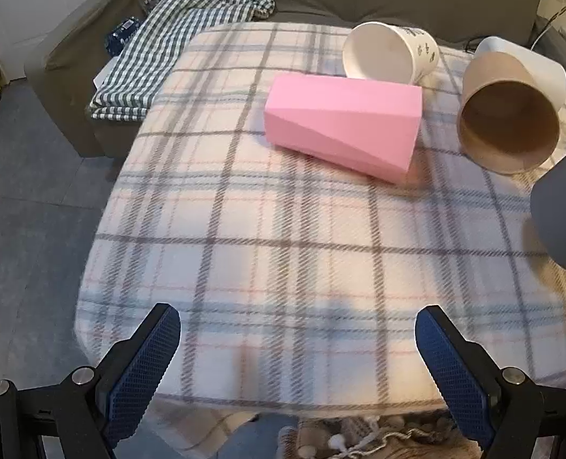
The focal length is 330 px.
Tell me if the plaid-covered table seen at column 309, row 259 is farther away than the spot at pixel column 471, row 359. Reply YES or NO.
YES
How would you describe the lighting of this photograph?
The scene is lit brightly enough for the objects to be seen plainly.
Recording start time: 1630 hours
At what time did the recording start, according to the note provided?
1630 hours
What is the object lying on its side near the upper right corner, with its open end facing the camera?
It is a brown cup.
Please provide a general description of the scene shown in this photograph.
The photograph looks down on a surface with a plaid covering, on which several objects have been placed towards the far side and the right. Two dark gripper fingers are visible near the bottom of the view. A grey floor and a checked cloth appear beyond the covered surface.
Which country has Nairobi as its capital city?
Kenya
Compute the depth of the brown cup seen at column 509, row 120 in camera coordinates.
roughly 0.25 m
